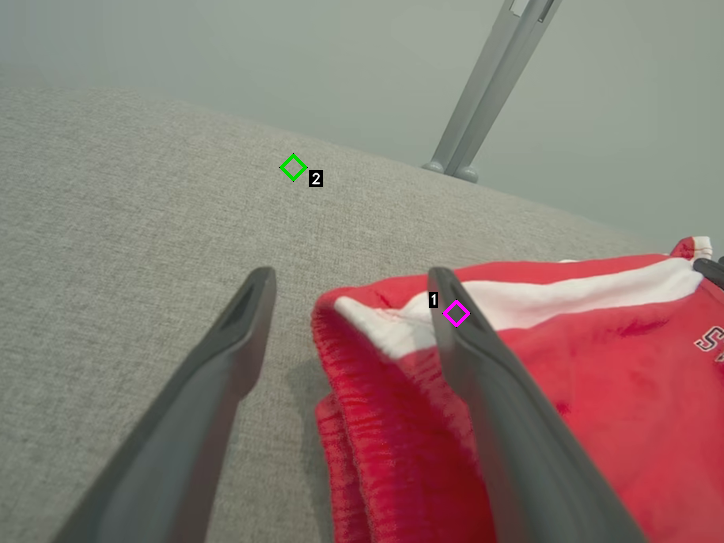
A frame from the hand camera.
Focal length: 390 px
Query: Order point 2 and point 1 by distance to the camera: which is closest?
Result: point 1
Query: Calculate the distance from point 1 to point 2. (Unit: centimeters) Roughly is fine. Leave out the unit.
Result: 19
